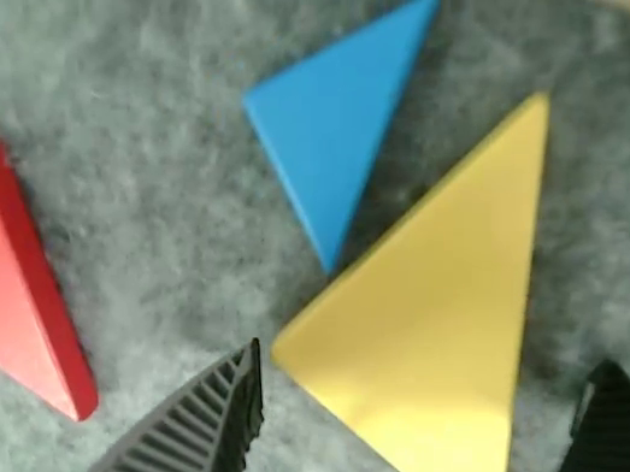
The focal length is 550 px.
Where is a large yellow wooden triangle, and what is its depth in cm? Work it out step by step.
Pixel: (451, 272)
Endpoints: (315, 297), (524, 322)
Size in pixels = √((524 − 315)² + (322 − 297)²) = 210 px
Real size ≈ 3.7 cm
Distance = focal length × real size ÷ size in pixels = 550 × 3.7 ÷ 210 = 9.7 cm
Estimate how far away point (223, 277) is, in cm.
10.9
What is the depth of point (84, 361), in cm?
12.3
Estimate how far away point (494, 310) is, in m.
0.097
